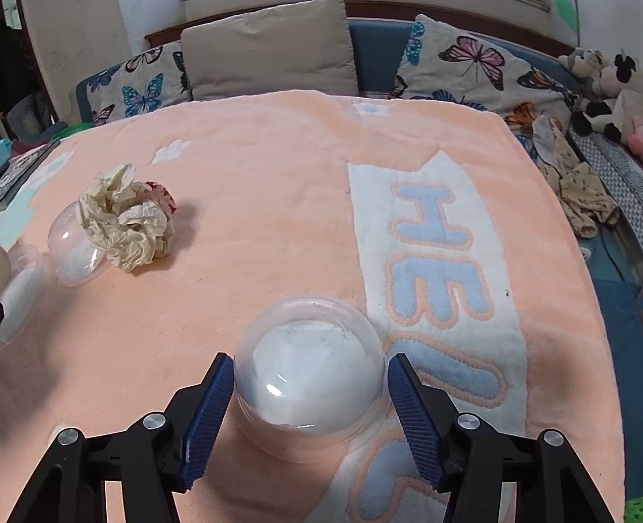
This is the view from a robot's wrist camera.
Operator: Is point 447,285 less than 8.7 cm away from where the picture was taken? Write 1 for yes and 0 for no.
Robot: 0
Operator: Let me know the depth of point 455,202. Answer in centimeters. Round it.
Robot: About 19 cm.
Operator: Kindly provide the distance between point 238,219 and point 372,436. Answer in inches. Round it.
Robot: About 6 in.
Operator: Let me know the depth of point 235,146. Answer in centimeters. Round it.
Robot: About 26 cm.
